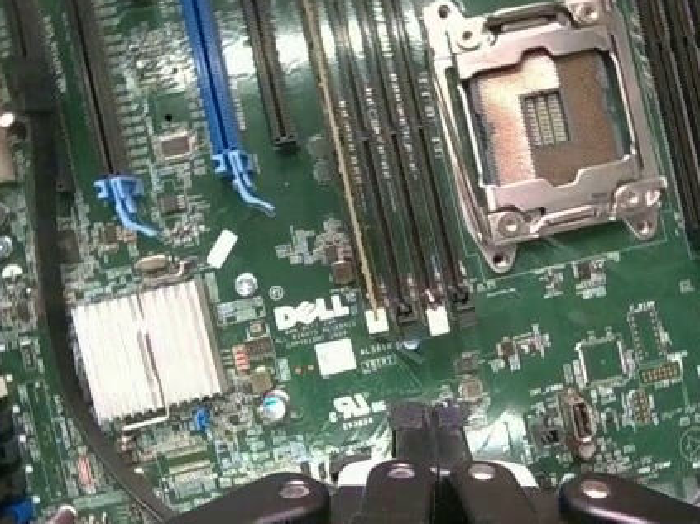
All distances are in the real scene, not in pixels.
<question>Can you measure point (381,22) to point (608,146)?</question>
<answer>Roughly 96 mm</answer>
<question>How far does the camera sit from point (608,146)?</question>
<answer>Roughly 234 mm</answer>
<question>Estimate the distance between the camera and point (422,356).</question>
<answer>Roughly 241 mm</answer>
<question>Looking at this photo, what's the depth of point (454,146)?</question>
<answer>Roughly 235 mm</answer>
<question>Please report the distance between the lens and point (381,22).</question>
<answer>Roughly 235 mm</answer>
<question>please estimate depth for point (449,113)</question>
<answer>Roughly 235 mm</answer>
<question>Is the gap between the camera and point (490,12) smaller than 320 mm?</question>
<answer>Yes</answer>
